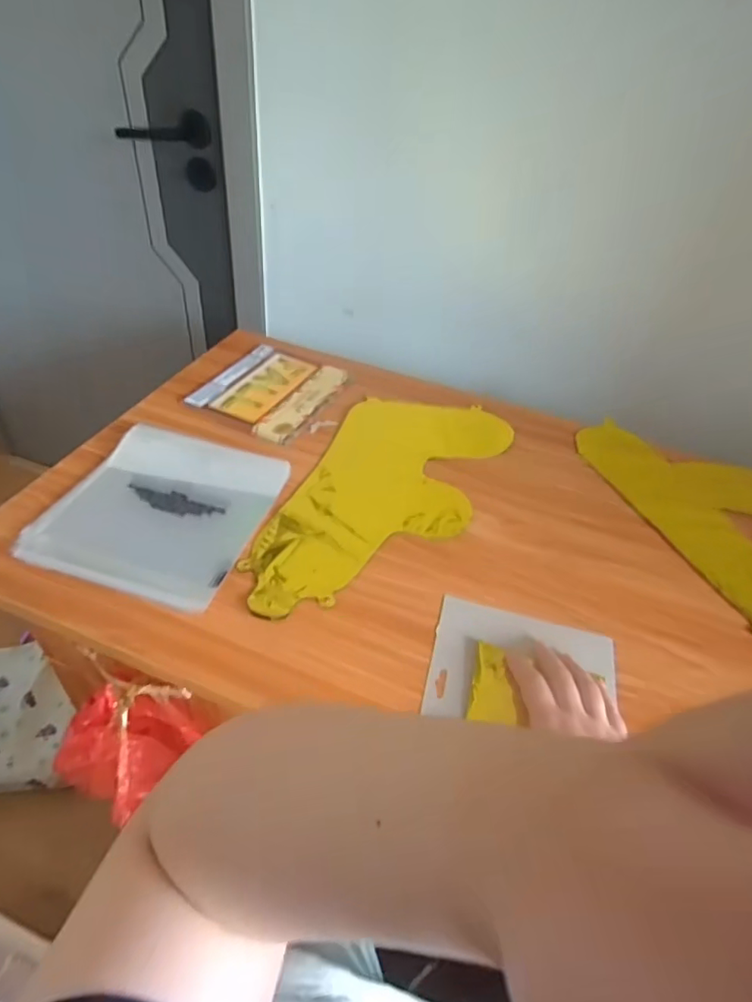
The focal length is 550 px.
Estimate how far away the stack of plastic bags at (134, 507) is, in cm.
59.1
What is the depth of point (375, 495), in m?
0.632
